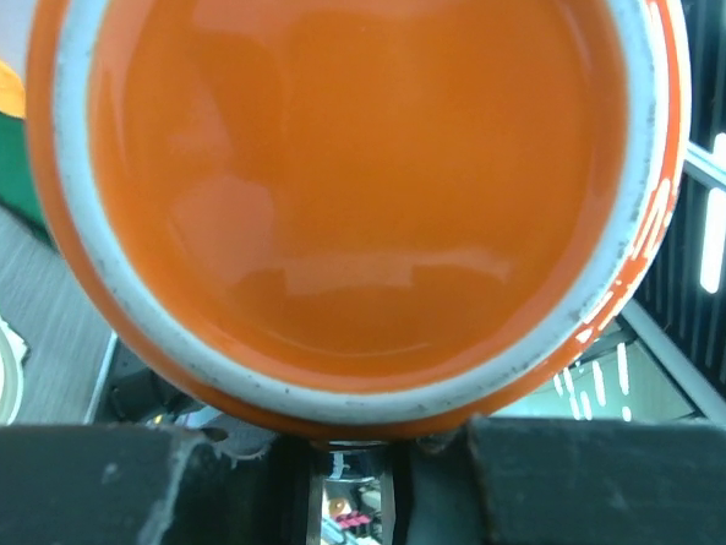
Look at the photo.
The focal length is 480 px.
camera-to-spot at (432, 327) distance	7 cm
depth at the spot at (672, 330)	349 cm
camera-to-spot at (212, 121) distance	7 cm
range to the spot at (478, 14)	7 cm
